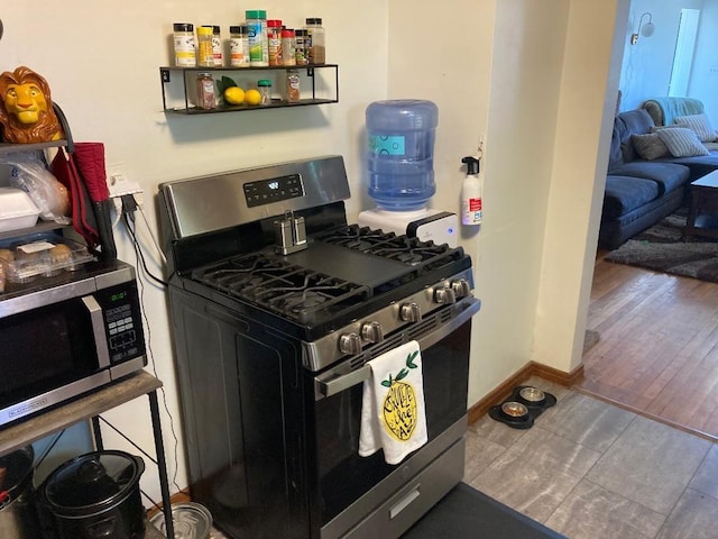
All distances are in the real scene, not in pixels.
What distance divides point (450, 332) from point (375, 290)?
34 cm

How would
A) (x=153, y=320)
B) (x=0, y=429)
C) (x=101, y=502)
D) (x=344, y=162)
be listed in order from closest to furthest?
1. (x=0, y=429)
2. (x=101, y=502)
3. (x=153, y=320)
4. (x=344, y=162)

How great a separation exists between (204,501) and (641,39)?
6513 millimetres

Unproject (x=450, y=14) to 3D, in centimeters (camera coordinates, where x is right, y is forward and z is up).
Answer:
(32, 211, 88)

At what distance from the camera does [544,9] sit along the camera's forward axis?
2279 mm

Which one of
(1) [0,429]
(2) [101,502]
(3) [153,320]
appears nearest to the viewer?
(1) [0,429]

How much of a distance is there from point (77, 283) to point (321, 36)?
3.64 feet

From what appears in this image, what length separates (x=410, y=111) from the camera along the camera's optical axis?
2.25 metres

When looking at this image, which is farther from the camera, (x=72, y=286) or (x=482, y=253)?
(x=482, y=253)

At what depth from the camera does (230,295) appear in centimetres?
161

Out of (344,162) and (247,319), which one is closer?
(247,319)

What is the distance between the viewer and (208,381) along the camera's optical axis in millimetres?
1800

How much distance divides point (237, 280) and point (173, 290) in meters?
0.25

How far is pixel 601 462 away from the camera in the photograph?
7.69 feet

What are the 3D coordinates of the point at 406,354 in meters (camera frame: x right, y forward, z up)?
(0.13, 1.64, -0.23)

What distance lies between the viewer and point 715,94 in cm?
750

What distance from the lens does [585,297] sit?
277 centimetres

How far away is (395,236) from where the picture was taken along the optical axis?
212 cm

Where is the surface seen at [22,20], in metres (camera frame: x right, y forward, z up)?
(-0.79, 1.43, 0.58)

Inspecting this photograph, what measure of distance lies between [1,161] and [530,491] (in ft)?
6.42

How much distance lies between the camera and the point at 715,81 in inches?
295

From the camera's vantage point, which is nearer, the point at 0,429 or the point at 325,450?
the point at 0,429

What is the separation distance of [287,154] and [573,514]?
5.16ft
